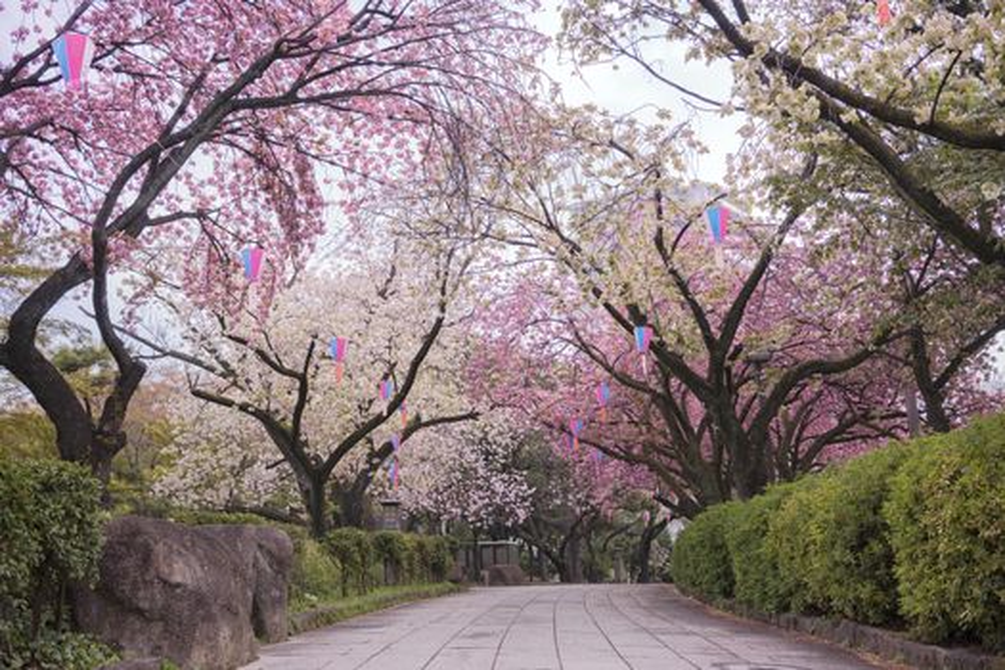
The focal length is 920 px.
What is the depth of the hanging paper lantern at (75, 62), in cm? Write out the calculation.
Opposite edges: (73, 31), (73, 86)
Real size ≈ 34.0 cm
Size in the image = 86 - 31 = 55 px
Depth = focal length × real size / size in the image = 920 × 34.0 / 55 = 568.7 cm
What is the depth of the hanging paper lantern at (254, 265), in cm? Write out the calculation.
Opposite edges: (253, 245), (253, 281)
Real size ≈ 37.5 cm
Size in the image = 281 - 245 = 36 px
Depth = focal length × real size / size in the image = 920 × 37.5 / 36 = 958.3 cm
